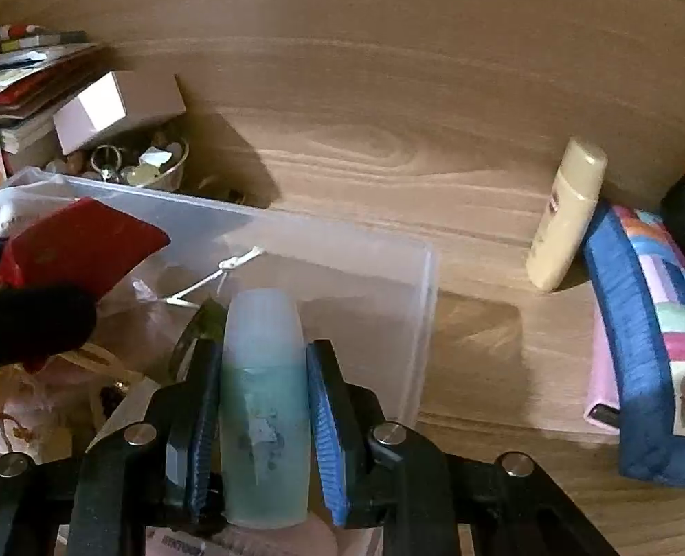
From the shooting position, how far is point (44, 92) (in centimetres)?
21.9

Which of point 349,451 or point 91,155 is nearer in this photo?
point 349,451

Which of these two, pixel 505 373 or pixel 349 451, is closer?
pixel 349 451

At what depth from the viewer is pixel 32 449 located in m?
0.093

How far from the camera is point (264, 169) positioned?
31.6 centimetres

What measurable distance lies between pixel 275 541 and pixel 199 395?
50 mm

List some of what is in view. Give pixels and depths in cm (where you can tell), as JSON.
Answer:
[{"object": "pink box", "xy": [119, 106], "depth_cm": 22.1}, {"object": "pale teal bottle", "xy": [264, 412], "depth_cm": 10.3}, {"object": "cream bottle", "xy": [564, 217], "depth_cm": 23.6}, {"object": "blue patchwork pouch", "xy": [665, 343]}]

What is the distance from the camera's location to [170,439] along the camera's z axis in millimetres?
74

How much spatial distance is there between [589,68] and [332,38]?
17.1 cm

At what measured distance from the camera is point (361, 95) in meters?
0.265

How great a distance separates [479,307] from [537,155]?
111 mm

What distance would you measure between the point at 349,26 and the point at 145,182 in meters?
0.167

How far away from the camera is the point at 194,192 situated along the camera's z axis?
0.290 metres

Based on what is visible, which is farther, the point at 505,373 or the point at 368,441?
the point at 505,373

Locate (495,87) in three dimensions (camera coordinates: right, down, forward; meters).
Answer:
(0.103, -0.118, 0.242)

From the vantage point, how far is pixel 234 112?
0.290 metres

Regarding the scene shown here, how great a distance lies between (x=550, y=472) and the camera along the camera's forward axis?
180 millimetres

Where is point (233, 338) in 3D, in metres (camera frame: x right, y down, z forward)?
(-0.031, 0.018, 0.118)
